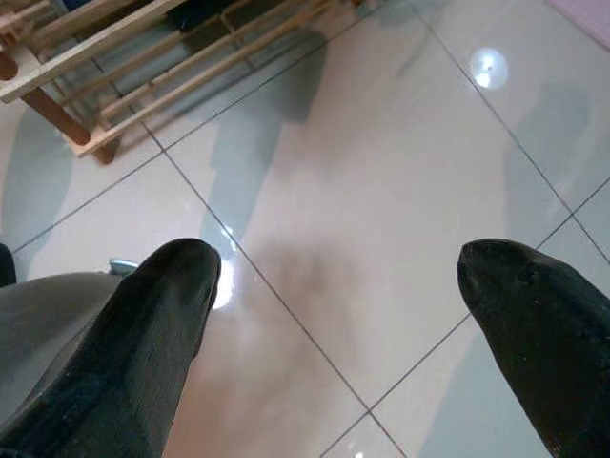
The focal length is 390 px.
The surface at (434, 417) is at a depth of 58.7 centimetres.
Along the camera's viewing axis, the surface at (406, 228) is 61.9 centimetres out.
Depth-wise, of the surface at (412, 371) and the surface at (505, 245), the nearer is the surface at (505, 245).
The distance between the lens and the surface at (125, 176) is 57.4 centimetres.
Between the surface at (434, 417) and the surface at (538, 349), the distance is 60.3 centimetres.
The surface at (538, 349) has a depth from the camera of 7.2 centimetres.
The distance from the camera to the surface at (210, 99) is 60.6 centimetres.
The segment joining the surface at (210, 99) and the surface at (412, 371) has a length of 52.5 centimetres.
